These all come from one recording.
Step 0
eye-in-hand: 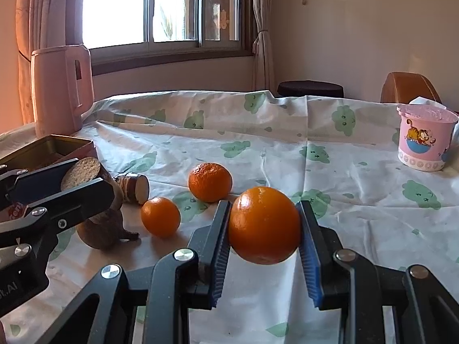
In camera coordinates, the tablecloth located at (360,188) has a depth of 277 mm.
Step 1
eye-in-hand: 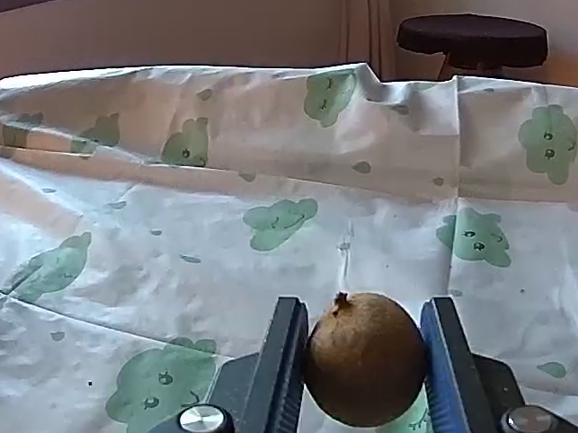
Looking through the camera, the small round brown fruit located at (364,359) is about 102 mm away.
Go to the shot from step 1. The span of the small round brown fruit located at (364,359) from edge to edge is 26 mm.
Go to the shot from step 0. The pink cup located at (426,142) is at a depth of 299 mm.
